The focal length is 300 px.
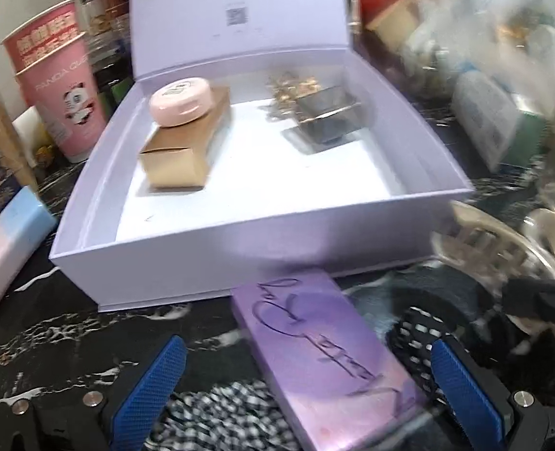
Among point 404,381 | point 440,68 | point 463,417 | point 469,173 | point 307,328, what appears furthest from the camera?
point 440,68

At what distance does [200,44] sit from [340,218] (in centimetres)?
24.5

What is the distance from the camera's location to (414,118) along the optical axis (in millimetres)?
174

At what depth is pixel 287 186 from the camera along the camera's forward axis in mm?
214

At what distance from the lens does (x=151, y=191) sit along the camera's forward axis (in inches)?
8.86

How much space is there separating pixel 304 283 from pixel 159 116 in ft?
0.54

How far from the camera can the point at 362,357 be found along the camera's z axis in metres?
0.11

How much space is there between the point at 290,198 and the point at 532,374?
200 mm

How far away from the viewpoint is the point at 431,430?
0.11 m

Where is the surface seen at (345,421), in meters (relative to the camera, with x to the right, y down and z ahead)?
(0.022, 0.068, 0.085)

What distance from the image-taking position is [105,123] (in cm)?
28.9

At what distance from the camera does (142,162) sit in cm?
20.0

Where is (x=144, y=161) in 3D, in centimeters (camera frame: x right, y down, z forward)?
(-9.8, -4.8, 20.0)

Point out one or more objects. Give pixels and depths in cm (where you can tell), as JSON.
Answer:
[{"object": "gold box", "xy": [186, 149], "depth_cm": 19.1}, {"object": "pink round compact", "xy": [181, 101], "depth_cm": 19.8}, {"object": "open lavender gift box", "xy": [254, 236], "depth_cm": 13.0}, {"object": "pastel blue-pink box", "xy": [7, 256]}, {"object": "dark bottle", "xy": [326, 123], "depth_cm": 22.2}, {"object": "flat purple box", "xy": [326, 372], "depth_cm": 10.2}]

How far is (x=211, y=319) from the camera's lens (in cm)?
15.8

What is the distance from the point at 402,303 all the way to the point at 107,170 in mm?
222

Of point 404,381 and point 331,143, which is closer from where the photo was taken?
point 404,381

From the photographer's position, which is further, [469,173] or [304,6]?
[304,6]
